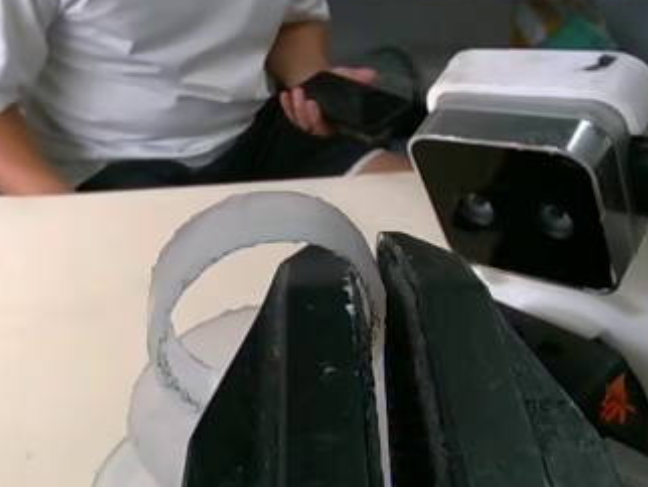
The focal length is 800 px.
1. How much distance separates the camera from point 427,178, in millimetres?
Maybe 177 millimetres.
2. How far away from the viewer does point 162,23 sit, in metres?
Roughly 0.889 metres from the viewpoint.
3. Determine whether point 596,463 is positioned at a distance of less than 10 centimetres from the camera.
Yep.
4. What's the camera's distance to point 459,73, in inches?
Depth: 6.9 inches.
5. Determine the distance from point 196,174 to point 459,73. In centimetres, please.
~85.6 centimetres
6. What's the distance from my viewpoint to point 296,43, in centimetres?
It's 102.0 centimetres away.
